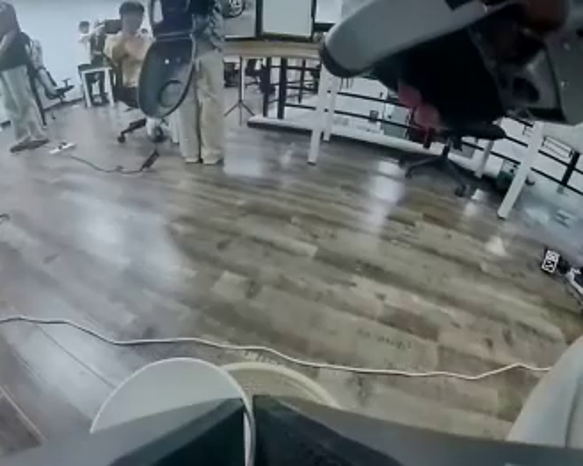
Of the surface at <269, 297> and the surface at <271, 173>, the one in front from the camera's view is the surface at <269, 297>.
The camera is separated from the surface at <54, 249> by three feet.
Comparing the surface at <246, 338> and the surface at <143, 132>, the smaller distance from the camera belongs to the surface at <246, 338>.
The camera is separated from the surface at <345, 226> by four feet.
